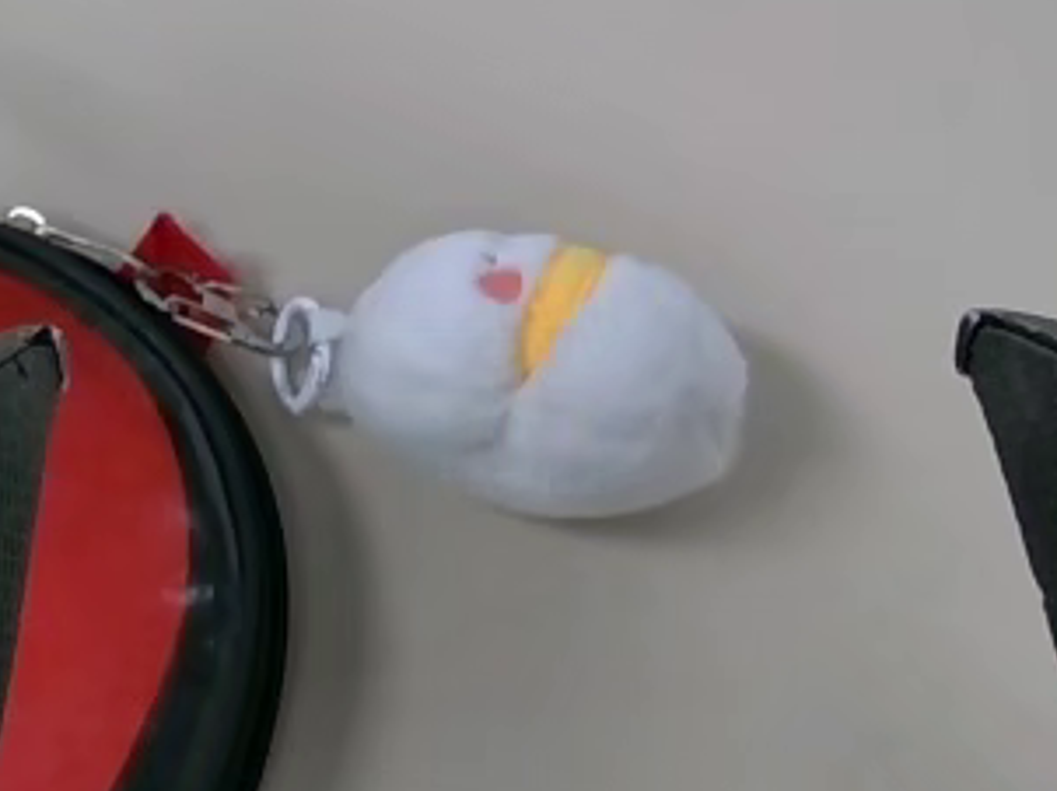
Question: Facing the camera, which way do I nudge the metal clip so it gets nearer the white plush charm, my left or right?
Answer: Left

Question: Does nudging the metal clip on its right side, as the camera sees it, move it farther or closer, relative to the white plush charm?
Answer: Farther

